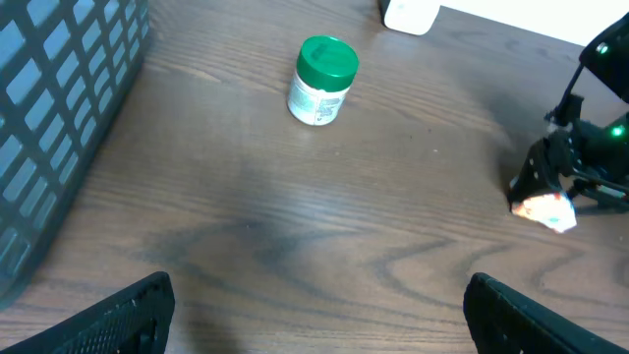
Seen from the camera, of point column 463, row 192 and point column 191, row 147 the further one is point column 463, row 192.
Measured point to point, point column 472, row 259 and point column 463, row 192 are 0.09 metres apart.
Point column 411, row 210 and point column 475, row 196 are 0.10 metres apart.
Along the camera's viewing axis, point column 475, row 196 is 0.41 metres out.
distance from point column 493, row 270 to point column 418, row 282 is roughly 0.10 metres
